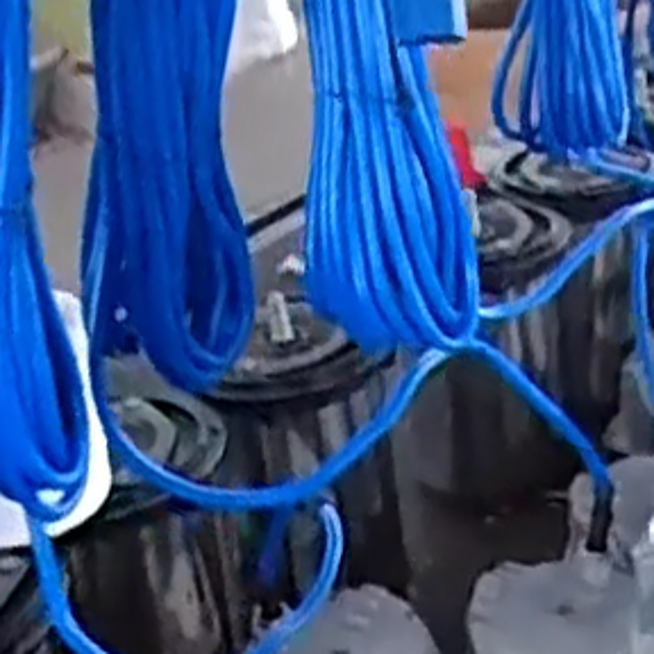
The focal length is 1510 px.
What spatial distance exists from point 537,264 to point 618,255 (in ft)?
0.457

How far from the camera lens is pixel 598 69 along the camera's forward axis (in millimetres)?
875

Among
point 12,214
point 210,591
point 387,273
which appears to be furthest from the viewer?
point 210,591

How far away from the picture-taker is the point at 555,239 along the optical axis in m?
1.108

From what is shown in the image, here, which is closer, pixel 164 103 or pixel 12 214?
pixel 12 214

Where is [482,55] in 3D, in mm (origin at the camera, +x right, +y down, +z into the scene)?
(181, -317, 1737)

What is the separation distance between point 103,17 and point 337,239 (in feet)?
0.512

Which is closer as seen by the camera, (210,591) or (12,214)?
(12,214)

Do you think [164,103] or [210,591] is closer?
[164,103]

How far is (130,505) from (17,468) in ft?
0.806

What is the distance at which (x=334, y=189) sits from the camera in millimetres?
704

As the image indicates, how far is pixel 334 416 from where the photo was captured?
3.200 ft

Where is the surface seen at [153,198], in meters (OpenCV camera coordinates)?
(-0.078, -0.058, 0.681)

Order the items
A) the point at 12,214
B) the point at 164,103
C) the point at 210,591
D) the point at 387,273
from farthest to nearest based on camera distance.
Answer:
the point at 210,591
the point at 387,273
the point at 164,103
the point at 12,214

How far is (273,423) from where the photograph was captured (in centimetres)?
95.6

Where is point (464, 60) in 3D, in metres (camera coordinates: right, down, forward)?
(0.163, -0.317, 1.772)

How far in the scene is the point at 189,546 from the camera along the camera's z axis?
93.1 centimetres

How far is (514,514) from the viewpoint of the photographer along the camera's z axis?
1.154 metres

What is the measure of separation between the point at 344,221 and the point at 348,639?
0.315 meters

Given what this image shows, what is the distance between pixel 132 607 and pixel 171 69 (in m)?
0.360

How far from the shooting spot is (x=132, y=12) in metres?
0.624

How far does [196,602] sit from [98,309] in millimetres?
278

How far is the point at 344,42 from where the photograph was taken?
69.4 centimetres
